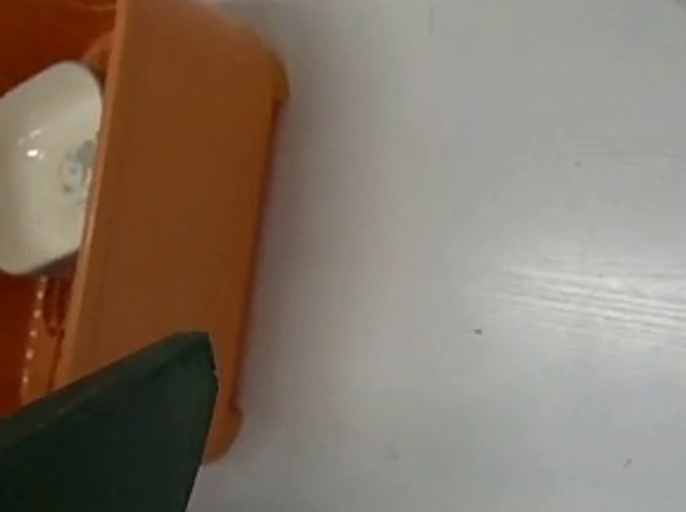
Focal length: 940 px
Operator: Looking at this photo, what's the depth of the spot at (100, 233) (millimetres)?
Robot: About 570 millimetres.
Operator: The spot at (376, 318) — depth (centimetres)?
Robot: About 63.9 centimetres.
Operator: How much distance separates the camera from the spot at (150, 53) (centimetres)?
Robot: About 58.9 centimetres.
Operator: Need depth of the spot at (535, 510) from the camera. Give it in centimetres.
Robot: About 54.7 centimetres.
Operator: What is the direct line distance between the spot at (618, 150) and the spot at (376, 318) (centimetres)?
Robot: About 20.2 centimetres.
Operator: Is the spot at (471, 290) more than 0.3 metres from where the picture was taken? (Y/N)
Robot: Y.
